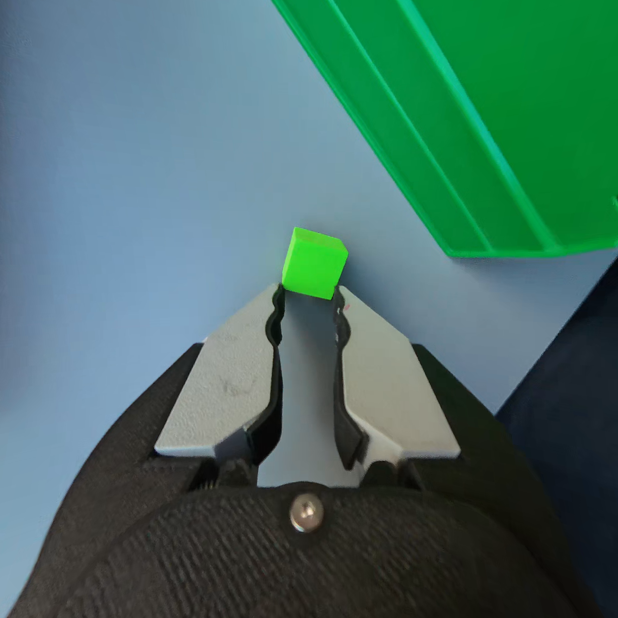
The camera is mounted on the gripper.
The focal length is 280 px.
Query: Compute the depth of the green plastic box at 484,105 in camera coordinates.
Options: 11.4cm | 7.7cm
Result: 11.4cm
Query: Compute the depth of the point at 606,215 in camera coordinates.
Options: 10.7cm | 23.4cm | 7.2cm | 15.8cm
Result: 10.7cm
Query: Compute the depth of the grey table at 118,159 in camera coordinates.
Options: 13.7cm | 6.7cm
Result: 13.7cm
Query: Compute the depth of the point at 124,397 in camera coordinates.
Options: 27.1cm | 7.2cm | 3.7cm | 14.0cm
Result: 14.0cm
